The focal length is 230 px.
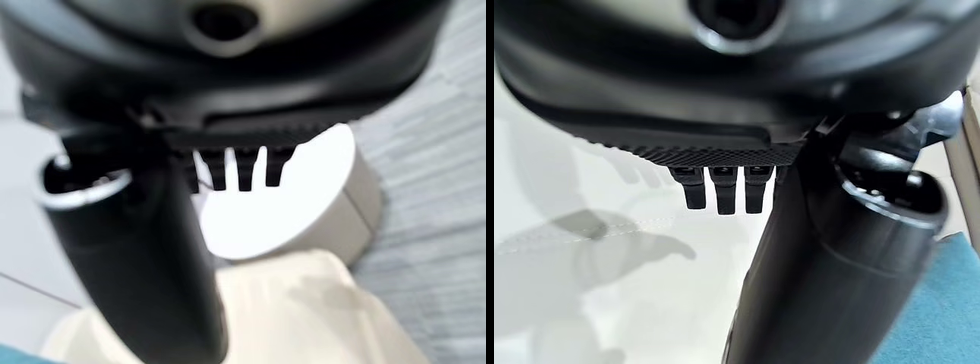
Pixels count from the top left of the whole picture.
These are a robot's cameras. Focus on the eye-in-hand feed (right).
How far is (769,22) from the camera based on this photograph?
4.6cm

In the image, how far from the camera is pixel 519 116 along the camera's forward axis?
204 mm

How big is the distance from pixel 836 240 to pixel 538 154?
26.3cm

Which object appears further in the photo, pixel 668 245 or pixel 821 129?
pixel 668 245

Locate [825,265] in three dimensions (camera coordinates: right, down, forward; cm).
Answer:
(2.1, 2.1, 6.3)

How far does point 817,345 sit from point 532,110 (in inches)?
4.22

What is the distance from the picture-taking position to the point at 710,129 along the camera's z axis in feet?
0.214

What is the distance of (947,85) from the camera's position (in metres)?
0.054

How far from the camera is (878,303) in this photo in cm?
6.7

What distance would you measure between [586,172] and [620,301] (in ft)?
0.428

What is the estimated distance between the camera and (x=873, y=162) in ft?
0.203

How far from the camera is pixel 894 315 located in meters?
0.073

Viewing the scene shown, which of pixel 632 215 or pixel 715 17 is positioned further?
pixel 632 215

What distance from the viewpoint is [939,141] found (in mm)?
66

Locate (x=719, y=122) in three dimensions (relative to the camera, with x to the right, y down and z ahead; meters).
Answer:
(-0.008, -0.018, 0.062)

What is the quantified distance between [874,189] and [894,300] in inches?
1.38

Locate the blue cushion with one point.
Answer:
(934, 318)
